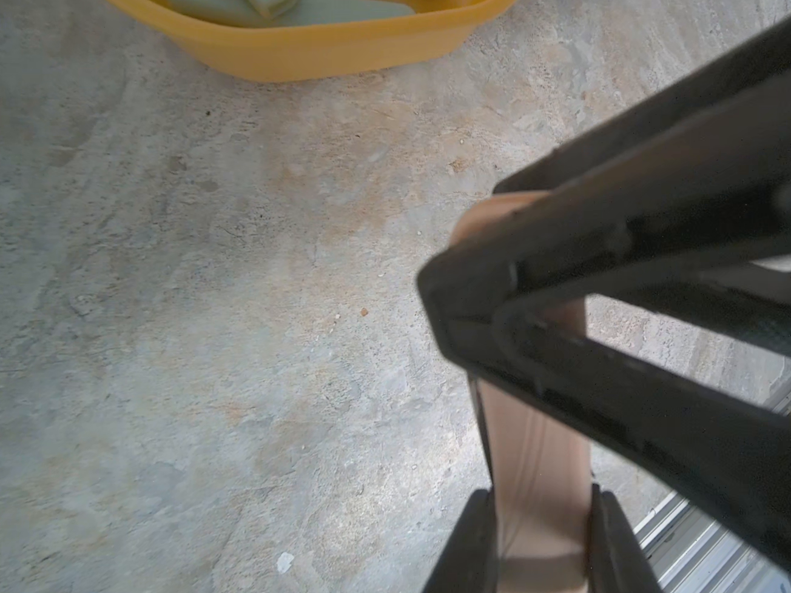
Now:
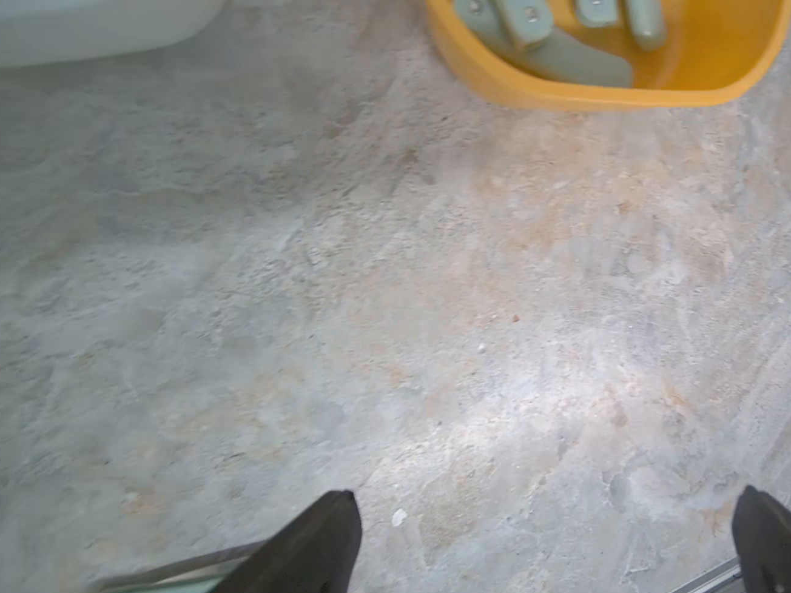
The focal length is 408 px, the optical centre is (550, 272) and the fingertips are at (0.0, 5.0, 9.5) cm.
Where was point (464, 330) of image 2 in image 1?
[304, 340]
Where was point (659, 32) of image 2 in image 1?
out of view
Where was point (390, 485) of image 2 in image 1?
[263, 532]
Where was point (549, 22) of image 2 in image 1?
out of view
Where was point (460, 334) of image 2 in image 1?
[301, 345]
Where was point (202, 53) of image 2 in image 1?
out of view
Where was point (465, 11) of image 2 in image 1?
out of view
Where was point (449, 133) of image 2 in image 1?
[220, 128]
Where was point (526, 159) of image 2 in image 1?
[325, 137]
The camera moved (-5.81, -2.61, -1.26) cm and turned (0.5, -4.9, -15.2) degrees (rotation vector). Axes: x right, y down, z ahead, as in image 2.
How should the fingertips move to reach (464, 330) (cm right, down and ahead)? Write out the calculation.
Match in image 1: (304, 340)
Lens distortion: small
Without the rotation = (304, 340) rotated by (-0.5, 4.9, 15.2) degrees = (340, 281)
Parallax in x = 340 - 464 = -124 px
Pixels from centre = 340 - 550 = -210 px
Depth = (focal length × move right - pixels from centre × move ahead) / parallax = (408 × (-5.81) - (-210) × (-1.26)) / (-124) = (-2370.48 - 264.6) / (-124) = -2635.08 / (-124) = 21.3 cm
Right of the camera ≈ -4.5 cm
Down from the camera ≈ 2.8 cm
Offset = (right, down, depth) - fingertips = (-4.5, 2.8, 21.3) - (0.0, 5.0, 9.5) = (-4.5, -2.2, 11.8) cm
Between the fingers? no
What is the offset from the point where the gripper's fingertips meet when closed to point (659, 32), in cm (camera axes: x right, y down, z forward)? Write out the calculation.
Match in image 1: out of view, so can't triangulate
Depth by eye ≈ 21.3 cm
Right of the camera ≈ 5.7 cm
Down from the camera ≈ -11.8 cm
Offset = (right, down, depth) - fingertips = (5.7, -11.8, 21.3) - (0.0, 5.0, 9.5) = (5.7, -16.8, 11.8) cm
Between the fingers? no
